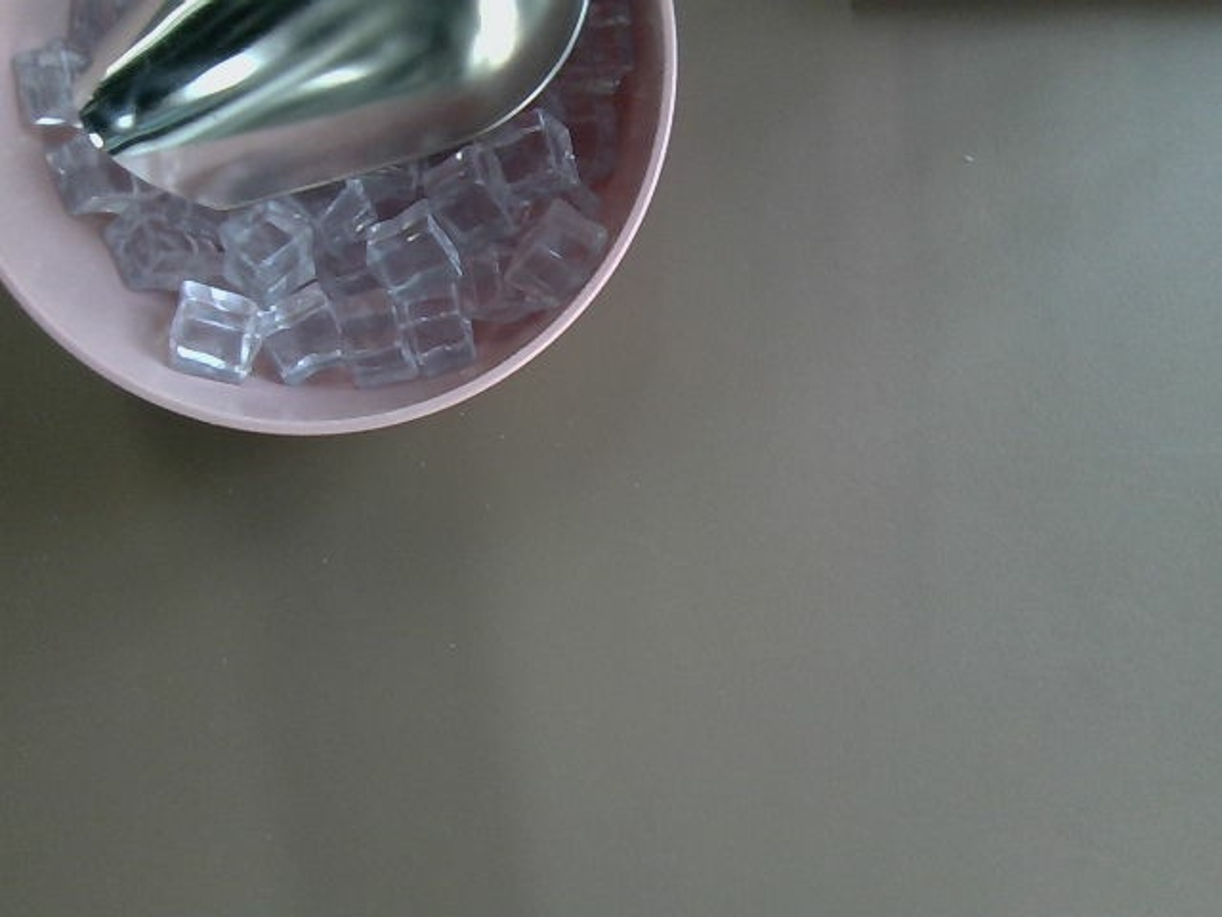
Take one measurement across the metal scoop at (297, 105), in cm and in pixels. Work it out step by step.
Real size ≈ 13.0 cm
Edges: (75, 105), (527, 105)
Apparent size = 527 − 75 = 452 px
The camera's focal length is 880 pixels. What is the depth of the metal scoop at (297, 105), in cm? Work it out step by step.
Depth = focal length × real size / apparent size = 880 × 13.0 / 452 = 25.3 cm
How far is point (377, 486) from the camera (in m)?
0.334
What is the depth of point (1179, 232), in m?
0.335
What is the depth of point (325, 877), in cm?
33.9
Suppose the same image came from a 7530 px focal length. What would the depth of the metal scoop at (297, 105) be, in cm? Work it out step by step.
Depth = focal length × real size / apparent size = 7530 × 13.0 / 452 = 216.6 cm
